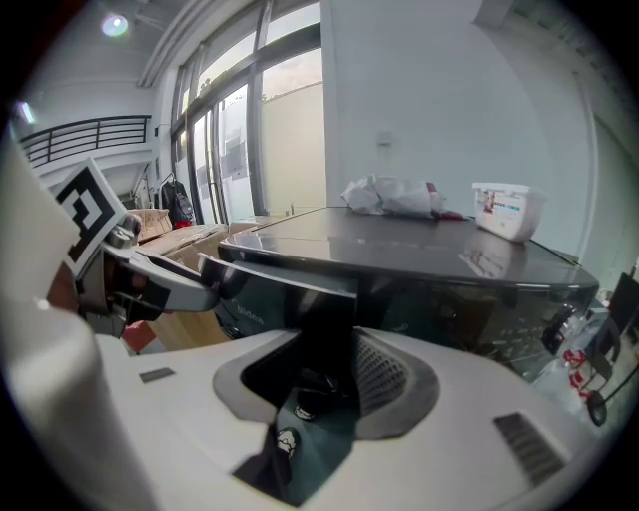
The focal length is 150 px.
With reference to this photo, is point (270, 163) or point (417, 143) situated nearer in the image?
point (417, 143)

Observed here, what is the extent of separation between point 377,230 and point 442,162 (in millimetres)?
901

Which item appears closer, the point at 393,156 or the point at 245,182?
the point at 393,156

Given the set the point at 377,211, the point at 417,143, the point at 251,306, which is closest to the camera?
the point at 251,306

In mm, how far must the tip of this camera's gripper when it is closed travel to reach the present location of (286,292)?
32

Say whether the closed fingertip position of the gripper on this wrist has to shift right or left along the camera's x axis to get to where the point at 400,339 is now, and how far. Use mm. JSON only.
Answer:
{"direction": "right", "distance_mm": 52}

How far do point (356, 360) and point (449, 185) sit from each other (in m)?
1.03

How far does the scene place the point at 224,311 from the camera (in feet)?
0.47

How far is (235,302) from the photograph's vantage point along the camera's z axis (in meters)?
0.13

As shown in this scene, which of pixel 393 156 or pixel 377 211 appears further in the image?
pixel 393 156

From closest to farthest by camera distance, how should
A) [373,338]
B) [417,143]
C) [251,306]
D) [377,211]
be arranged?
1. [373,338]
2. [251,306]
3. [377,211]
4. [417,143]

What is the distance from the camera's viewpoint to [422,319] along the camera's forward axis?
10.0 centimetres

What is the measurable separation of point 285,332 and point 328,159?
1036mm

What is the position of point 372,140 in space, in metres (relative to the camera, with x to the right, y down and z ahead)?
(0.293, -0.682, 0.766)

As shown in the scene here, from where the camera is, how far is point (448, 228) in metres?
0.21

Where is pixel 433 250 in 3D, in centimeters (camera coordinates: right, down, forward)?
(10.9, -0.2, 13.1)

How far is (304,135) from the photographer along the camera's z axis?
1166mm

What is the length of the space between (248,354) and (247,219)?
61.28 inches

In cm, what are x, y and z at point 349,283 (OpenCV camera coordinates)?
(2.1, 2.6, 12.4)

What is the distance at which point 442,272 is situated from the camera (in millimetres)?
94

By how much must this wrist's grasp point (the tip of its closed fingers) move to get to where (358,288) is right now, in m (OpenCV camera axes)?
(0.035, -0.023, 0.013)

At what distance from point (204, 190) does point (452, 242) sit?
2892 mm

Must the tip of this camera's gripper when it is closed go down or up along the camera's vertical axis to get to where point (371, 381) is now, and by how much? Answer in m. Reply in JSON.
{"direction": "down", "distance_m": 0.028}

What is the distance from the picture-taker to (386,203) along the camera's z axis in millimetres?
338

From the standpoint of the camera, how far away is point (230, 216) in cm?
193.5

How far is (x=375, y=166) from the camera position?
819 millimetres

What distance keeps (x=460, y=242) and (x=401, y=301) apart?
127 millimetres
